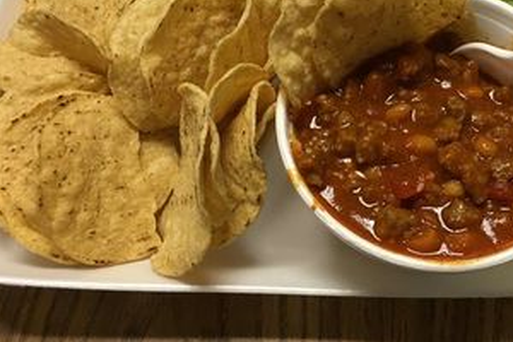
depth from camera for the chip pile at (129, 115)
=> 46.9 cm
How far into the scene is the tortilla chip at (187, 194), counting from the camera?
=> 43.9 cm
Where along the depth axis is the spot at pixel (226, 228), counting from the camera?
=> 43.8 cm
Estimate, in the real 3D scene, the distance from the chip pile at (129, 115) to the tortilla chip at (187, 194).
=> 4.7 cm
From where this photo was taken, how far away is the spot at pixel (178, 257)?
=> 43.4 cm
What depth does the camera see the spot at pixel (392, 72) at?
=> 46.0 cm
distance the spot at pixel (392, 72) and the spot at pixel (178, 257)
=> 10.1 cm
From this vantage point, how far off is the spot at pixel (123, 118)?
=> 47.3 cm
